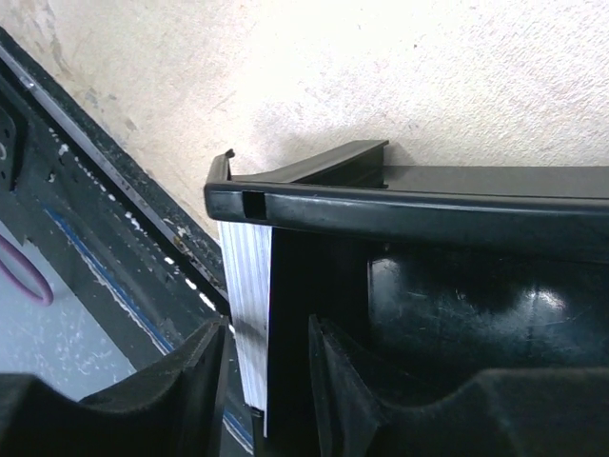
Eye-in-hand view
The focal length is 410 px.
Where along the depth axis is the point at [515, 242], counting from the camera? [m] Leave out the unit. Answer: 0.074
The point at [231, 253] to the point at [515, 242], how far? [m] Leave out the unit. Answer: 0.075
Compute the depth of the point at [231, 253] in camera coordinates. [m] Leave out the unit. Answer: 0.121
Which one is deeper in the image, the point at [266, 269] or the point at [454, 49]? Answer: point at [454, 49]
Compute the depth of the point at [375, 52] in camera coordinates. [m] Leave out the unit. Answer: 0.153
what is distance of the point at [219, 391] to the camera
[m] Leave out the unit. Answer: 0.123
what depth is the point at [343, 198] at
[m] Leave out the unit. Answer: 0.087
